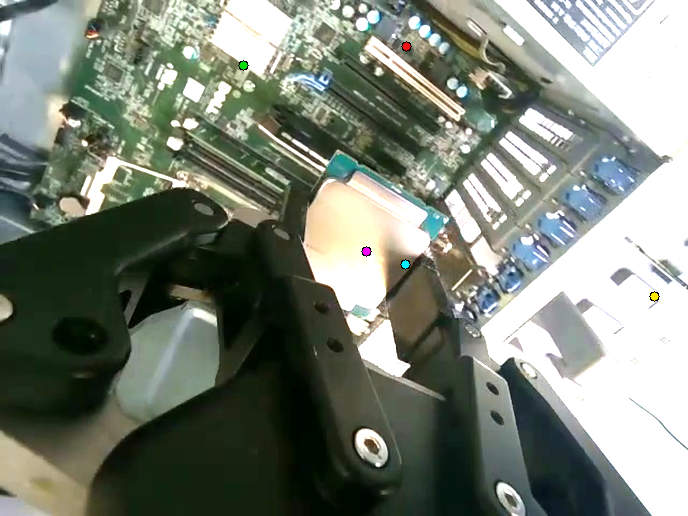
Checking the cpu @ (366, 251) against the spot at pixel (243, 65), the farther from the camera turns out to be the spot at pixel (243, 65).
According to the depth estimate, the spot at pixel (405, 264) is 0.154 m from the camera.
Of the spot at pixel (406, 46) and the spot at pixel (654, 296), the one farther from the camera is the spot at pixel (654, 296).
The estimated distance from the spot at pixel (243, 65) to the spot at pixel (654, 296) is 0.448 m.
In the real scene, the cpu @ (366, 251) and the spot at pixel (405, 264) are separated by 0.016 m, point to point.
